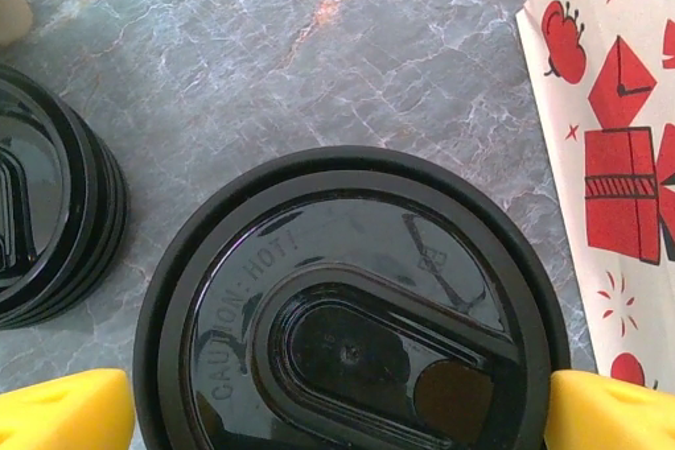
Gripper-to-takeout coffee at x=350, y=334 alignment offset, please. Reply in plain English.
Getting the TCP in line with the takeout coffee at x=350, y=334 takes 0.3 cm to the right and 0.6 cm up.

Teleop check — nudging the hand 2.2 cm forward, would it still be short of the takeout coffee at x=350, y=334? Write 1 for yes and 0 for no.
0

